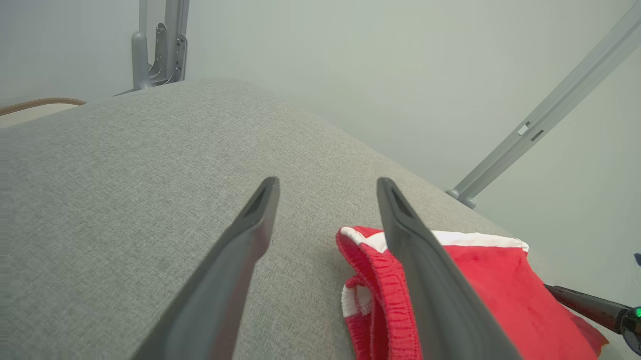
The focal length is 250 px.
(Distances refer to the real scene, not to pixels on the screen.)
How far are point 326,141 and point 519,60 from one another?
502 mm

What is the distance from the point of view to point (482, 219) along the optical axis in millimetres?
390

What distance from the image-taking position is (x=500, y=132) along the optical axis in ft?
1.979

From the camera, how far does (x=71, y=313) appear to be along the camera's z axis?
0.397ft

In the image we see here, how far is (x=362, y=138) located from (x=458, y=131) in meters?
0.251

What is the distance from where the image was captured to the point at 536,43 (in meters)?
0.497

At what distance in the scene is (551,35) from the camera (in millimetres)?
482

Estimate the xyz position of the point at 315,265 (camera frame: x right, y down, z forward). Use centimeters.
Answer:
(-0.5, 7.5, 19.6)

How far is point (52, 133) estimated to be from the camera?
7.54 inches

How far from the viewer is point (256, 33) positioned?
2.143 ft

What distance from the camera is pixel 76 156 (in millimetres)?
182

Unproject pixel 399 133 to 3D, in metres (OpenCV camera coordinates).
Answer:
(0.217, -0.108, 0.680)

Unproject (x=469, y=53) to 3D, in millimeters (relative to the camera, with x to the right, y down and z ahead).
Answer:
(335, -270, 541)

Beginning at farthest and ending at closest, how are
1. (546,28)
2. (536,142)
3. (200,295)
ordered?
1. (536,142)
2. (546,28)
3. (200,295)

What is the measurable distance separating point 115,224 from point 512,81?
28.83 inches

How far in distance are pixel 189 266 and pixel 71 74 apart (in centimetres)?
58.5

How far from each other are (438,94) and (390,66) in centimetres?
13.9

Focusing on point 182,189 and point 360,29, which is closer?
point 182,189

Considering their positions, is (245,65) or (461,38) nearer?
(461,38)

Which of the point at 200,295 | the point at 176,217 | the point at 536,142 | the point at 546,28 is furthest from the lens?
the point at 536,142

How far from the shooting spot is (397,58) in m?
0.589

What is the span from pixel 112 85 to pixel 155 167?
0.555m

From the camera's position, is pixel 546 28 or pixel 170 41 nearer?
pixel 546 28
